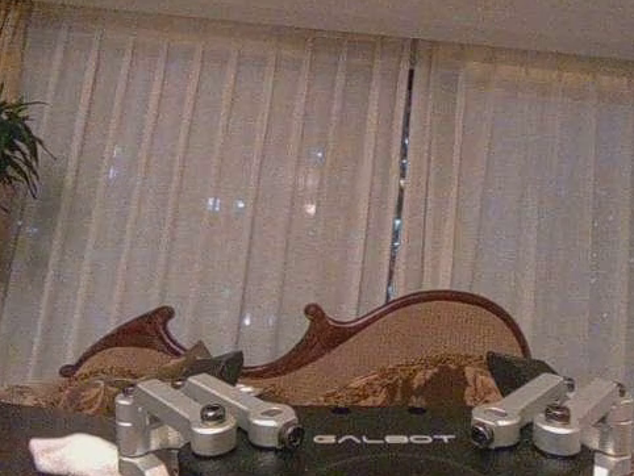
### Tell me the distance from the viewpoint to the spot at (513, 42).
244.3 centimeters

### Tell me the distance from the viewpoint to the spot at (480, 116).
264.6 centimeters

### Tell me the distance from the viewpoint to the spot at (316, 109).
267.3 centimeters

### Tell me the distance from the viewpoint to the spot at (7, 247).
269.7 centimeters

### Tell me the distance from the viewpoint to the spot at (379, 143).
263.6 centimeters

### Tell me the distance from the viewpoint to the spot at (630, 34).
219.7 centimeters

